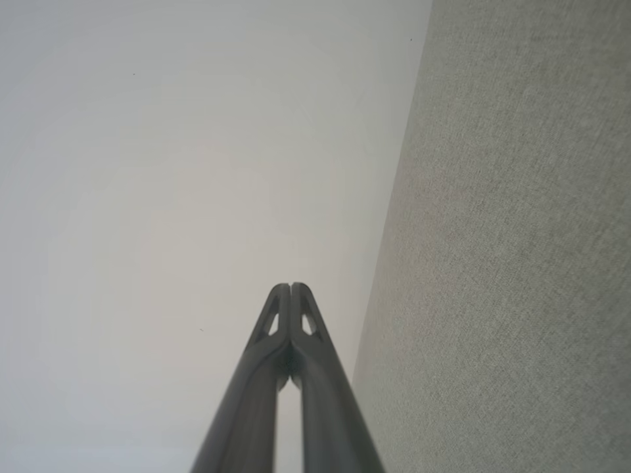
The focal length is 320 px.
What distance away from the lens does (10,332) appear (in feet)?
1.917

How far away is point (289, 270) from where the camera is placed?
2.106 feet

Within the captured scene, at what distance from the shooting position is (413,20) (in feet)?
1.678

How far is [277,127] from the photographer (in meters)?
0.547

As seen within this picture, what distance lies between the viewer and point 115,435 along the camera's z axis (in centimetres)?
72.2

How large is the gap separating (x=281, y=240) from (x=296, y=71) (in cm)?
28.2

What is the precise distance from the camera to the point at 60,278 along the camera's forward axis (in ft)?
1.857

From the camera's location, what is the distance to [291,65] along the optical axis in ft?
1.696

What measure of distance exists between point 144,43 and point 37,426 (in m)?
0.870

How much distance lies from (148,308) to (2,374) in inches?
14.91

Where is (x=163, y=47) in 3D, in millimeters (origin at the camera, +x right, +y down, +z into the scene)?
(-228, -283, 485)

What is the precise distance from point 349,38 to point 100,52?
1.220ft

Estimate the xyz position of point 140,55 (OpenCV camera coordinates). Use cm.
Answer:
(-26.3, -27.3, 48.3)

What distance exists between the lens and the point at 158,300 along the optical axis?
617 millimetres

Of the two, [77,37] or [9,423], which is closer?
[77,37]

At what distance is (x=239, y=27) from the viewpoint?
0.489 metres

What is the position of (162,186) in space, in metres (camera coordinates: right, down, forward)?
(-0.266, -0.087, 0.548)

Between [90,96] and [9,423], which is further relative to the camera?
[9,423]

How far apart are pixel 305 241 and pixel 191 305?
0.872ft

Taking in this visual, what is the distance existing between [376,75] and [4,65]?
56.3cm

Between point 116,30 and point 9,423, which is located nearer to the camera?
point 116,30
